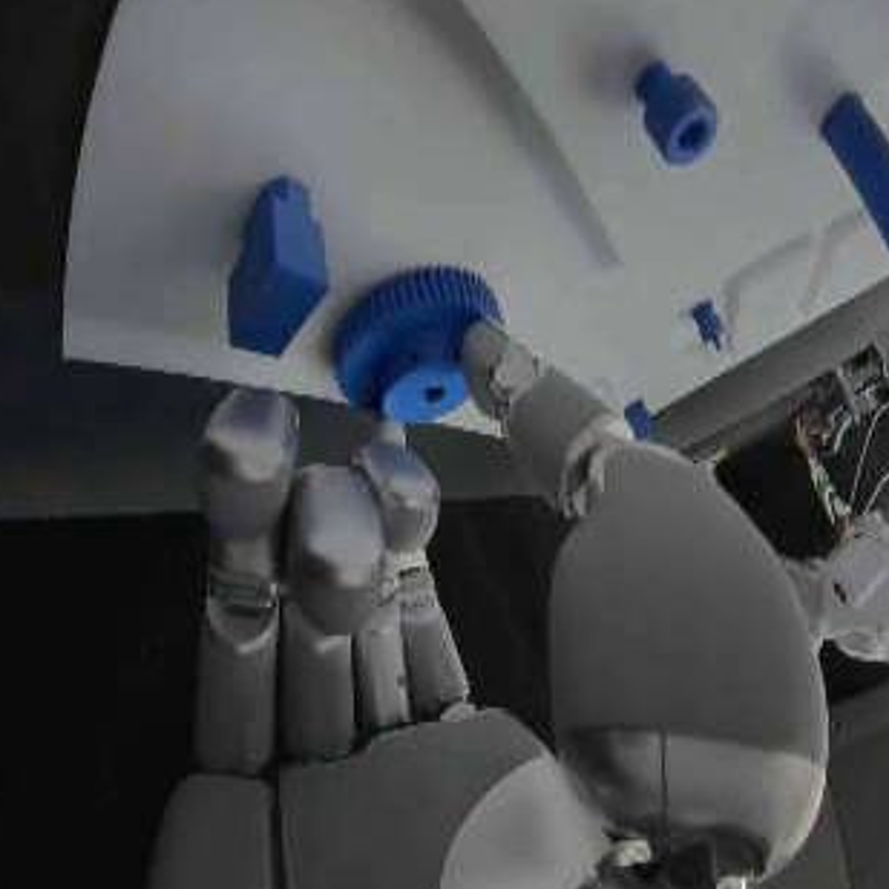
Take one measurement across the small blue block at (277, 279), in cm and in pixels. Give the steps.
Actual size ≈ 3.0 cm
Edges: (277, 179), (277, 355)
Apparent size = 355 − 179 = 176 px
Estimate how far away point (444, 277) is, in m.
0.107
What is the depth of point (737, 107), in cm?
6.5
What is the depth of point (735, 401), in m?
0.476
